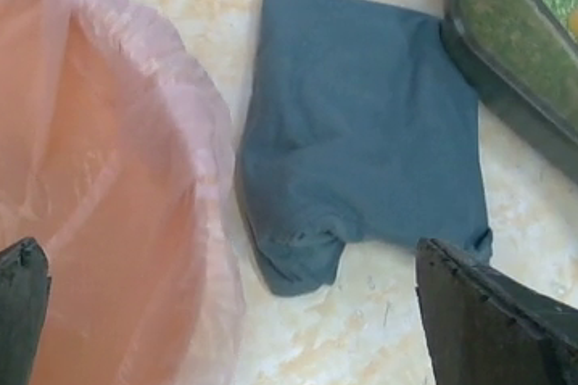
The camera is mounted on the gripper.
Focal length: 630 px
[request] Is the horizontal gap from the litter box at [533, 76] to the left edge bigger than half the image width?
[reply] yes
[request] Suppose the image is cut down the middle and the two halves trade places. Would the part of the litter box at [533, 76] then sit in the left-hand half?
[reply] yes
